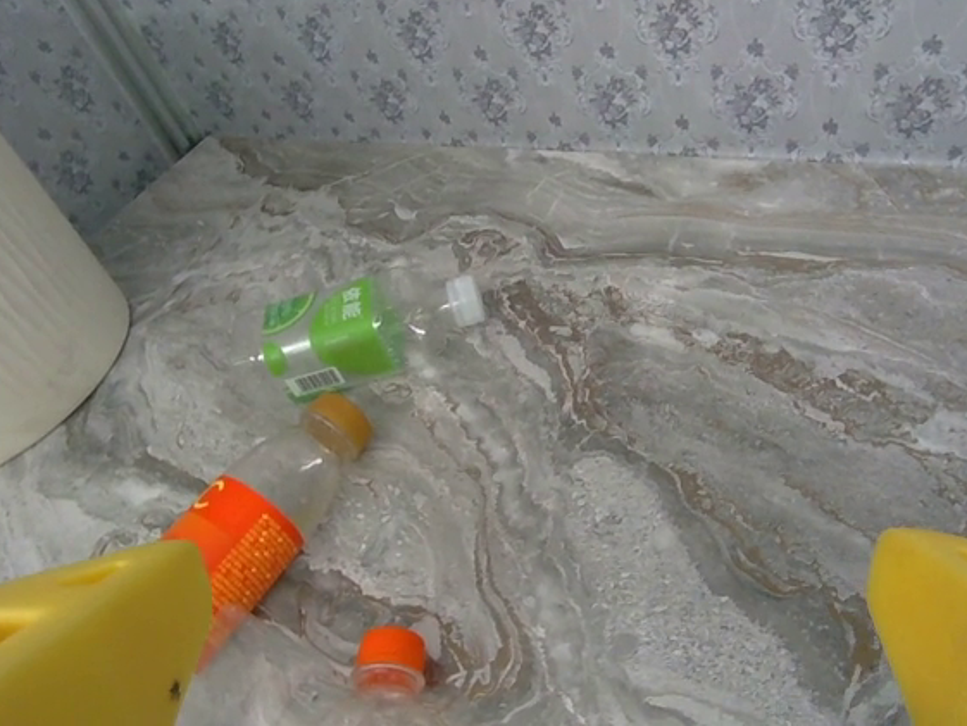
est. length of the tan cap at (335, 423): 1.6 inches.
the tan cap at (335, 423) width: 1.1 inches.
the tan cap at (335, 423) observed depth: 15.1 inches.
